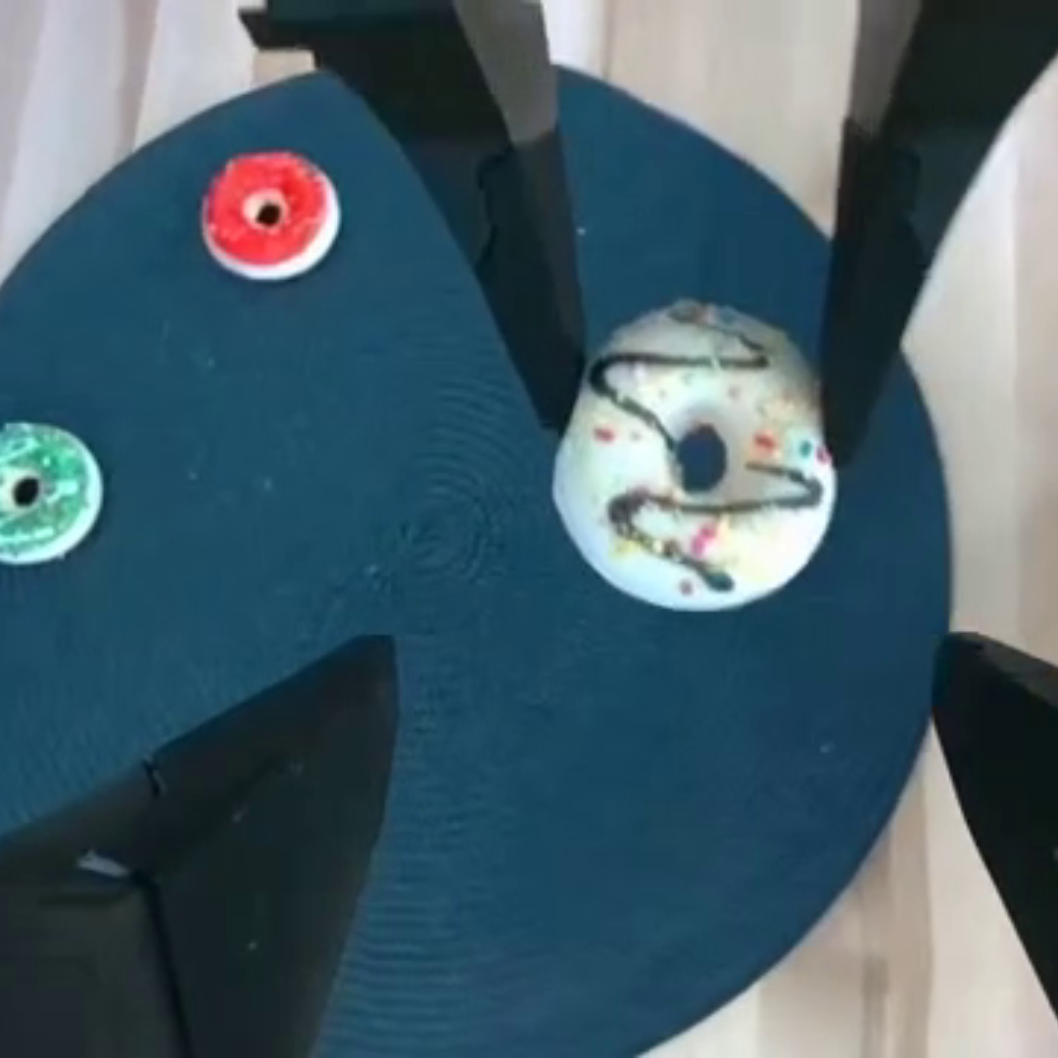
### Tracing a straight line with your finger from the cream donut at pixel 697,368 toward the red donut at pixel 271,210, do you move right or left?
left

### If your gaze crosses the photo side to side and lands on the red donut at pixel 271,210 earlier than the cream donut at pixel 697,368, which edge is it heading toward, right or left?
right

### Moving the red donut at pixel 271,210 and the cream donut at pixel 697,368 only sideways so that one eclipses the other as seen from the camera, which does the eclipsing, the cream donut at pixel 697,368 or the red donut at pixel 271,210?
the cream donut

